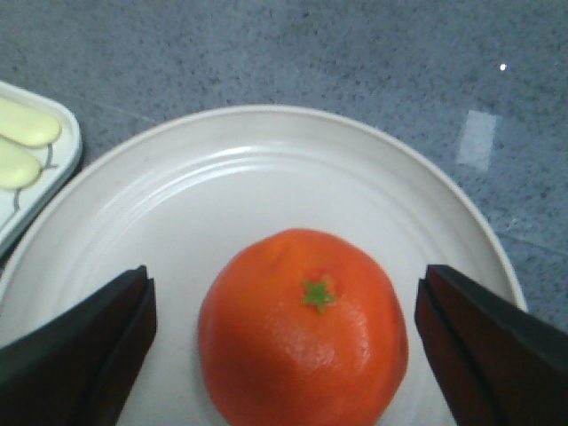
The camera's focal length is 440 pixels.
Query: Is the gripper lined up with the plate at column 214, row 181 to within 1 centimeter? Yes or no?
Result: no
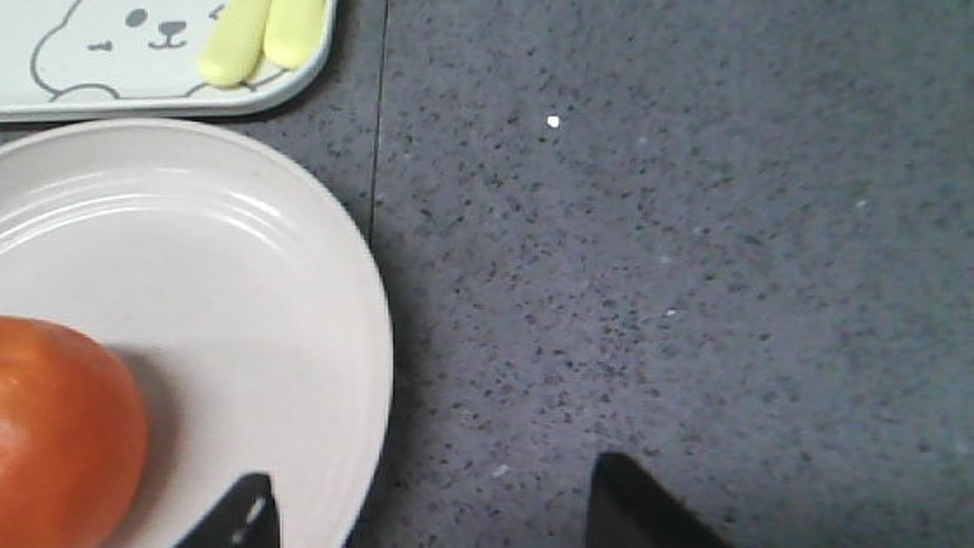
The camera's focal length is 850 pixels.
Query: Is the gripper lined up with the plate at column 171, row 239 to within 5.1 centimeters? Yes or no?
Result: no
